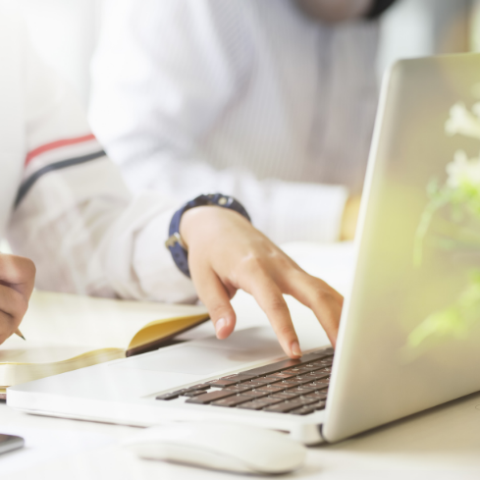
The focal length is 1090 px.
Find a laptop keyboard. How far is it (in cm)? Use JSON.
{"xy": [268, 386], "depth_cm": 69.7}
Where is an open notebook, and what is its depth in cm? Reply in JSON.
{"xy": [52, 344], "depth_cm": 84.7}
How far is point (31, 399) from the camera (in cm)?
69.4
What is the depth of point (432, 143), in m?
0.587
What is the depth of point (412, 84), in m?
0.575
